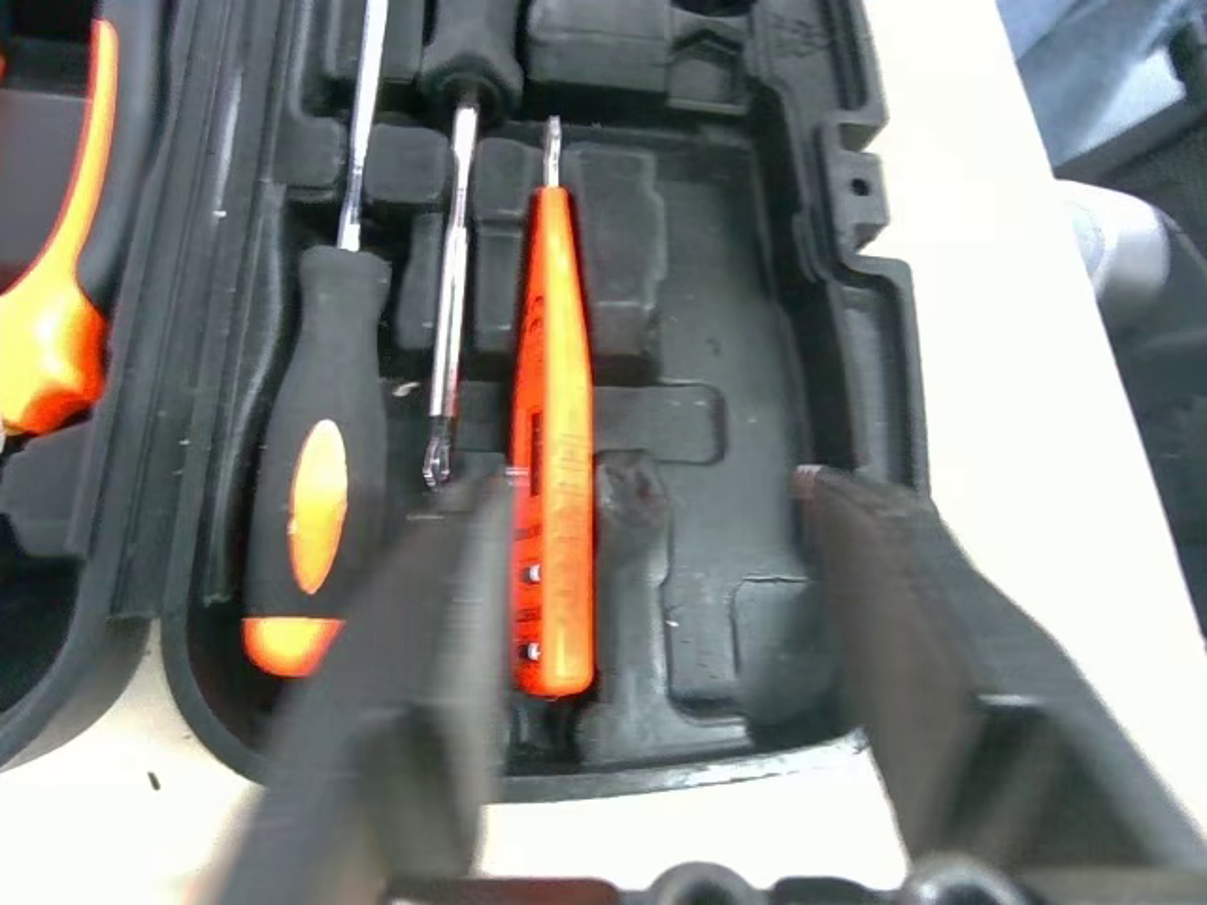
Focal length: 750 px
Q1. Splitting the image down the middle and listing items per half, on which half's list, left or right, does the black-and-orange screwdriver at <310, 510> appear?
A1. Left

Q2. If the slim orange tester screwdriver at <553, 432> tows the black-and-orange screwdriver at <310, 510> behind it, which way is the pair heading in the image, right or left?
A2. Right

